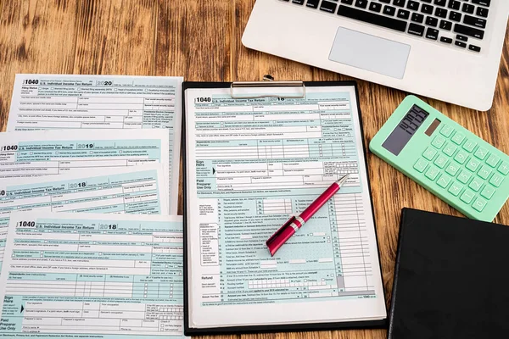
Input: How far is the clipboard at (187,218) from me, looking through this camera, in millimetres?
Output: Roughly 855 millimetres
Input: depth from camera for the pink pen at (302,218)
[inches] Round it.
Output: Roughly 33 inches
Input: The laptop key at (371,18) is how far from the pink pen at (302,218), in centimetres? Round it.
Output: Roughly 29 centimetres
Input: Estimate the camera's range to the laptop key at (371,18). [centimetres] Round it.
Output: Roughly 93 centimetres
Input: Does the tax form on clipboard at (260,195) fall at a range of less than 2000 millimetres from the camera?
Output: Yes
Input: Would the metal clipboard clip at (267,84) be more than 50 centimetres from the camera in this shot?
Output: Yes
